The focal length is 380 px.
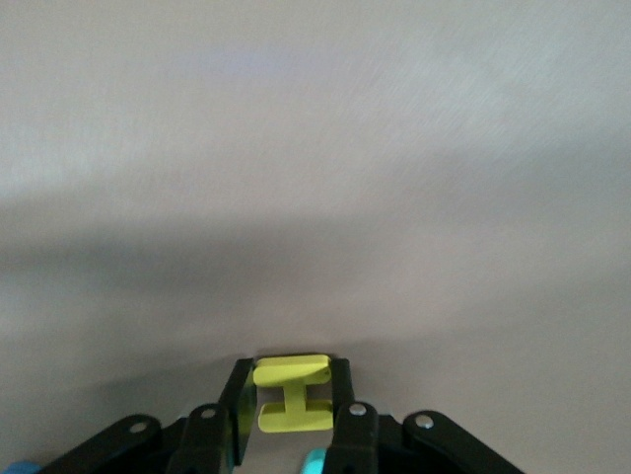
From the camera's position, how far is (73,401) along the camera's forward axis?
0.565 ft

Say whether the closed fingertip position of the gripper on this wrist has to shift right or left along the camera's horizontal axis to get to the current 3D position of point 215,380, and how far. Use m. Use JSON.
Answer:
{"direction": "left", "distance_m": 0.035}

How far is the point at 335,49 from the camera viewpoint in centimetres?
14.7

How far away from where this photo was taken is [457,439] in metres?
0.100

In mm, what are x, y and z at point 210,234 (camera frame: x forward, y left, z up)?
(159, 45, 2)

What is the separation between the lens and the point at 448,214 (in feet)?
0.510

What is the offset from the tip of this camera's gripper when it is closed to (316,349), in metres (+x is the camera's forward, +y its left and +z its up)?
(0.002, -0.010, 0.012)

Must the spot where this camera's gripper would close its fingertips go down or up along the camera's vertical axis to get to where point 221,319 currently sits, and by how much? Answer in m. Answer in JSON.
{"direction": "up", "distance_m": 0.025}

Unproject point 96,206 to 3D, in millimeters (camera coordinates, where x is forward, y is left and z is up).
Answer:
(159, 93, 13)

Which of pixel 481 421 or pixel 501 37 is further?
pixel 481 421

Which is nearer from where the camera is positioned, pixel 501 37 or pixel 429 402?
pixel 501 37

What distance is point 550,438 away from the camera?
168 millimetres

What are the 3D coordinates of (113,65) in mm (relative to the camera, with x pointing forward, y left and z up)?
(150, 81, 68)

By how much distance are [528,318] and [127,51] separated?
19.7cm

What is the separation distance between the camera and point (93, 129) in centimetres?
15.4

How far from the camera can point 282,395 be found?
0.164 metres

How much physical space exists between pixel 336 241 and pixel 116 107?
0.104 m

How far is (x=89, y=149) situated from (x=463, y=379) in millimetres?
186

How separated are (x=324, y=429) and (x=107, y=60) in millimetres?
172

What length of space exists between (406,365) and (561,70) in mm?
134

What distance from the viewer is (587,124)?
0.488 feet

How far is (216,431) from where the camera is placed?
0.345 ft

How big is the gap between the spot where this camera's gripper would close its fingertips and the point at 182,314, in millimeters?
55

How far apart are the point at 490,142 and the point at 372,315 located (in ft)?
0.278
